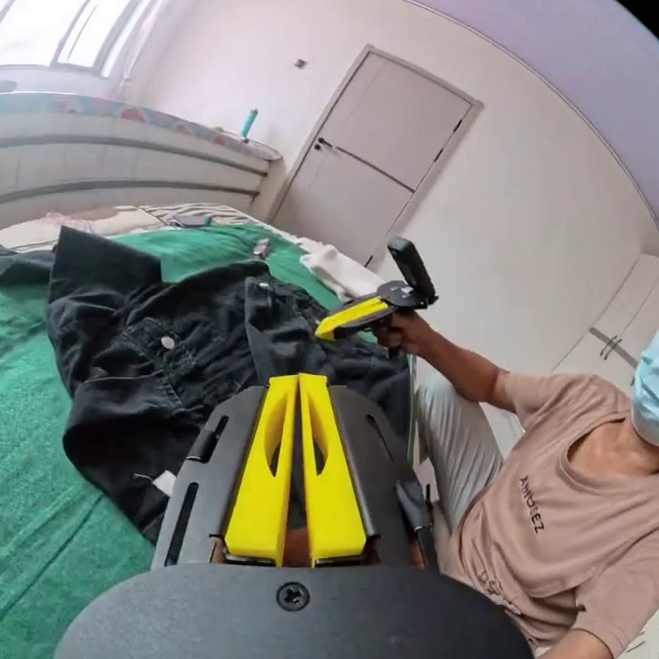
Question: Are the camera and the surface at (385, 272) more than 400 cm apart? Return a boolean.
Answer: False

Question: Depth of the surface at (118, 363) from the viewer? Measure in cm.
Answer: About 28.2 cm.

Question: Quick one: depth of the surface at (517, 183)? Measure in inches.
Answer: About 79.6 in.

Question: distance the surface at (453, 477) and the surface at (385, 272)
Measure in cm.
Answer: About 219.0 cm.

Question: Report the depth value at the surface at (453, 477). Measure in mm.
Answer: About 578 mm.

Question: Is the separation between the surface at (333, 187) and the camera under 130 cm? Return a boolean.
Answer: False

